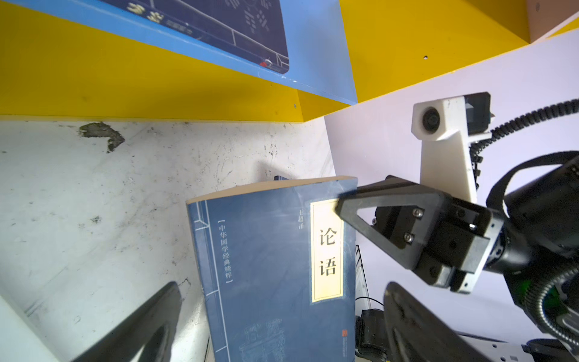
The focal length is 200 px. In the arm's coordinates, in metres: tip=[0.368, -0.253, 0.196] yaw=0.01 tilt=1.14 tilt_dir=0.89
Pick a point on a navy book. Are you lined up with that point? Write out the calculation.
Navy book: pixel (274, 240)
Where the gripper would land if it went straight down: (130, 273)
Gap right in the picture ≈ 0.050 m
Gap up in the picture ≈ 0.024 m
Picture right, in the arm's axes = (cos(yaw), sin(yaw)) = (cos(0.01), sin(0.01)) = (1.000, 0.010)
Picture up, in the arm's axes = (-sin(yaw), cos(yaw)) = (-0.010, 1.000)
Move = gap right * picture right + gap up * picture up = 0.050 * (1.000, 0.010) + 0.024 * (-0.010, 1.000) = (0.050, 0.025) m
Target = tip + move = (0.368, -0.253) + (0.050, 0.025) = (0.418, -0.228) m
Length of the move = sqrt(0.050^2 + 0.025^2) = 0.056 m
Lined up (within 0.02 m)? 0.056 >= 0.02, so no
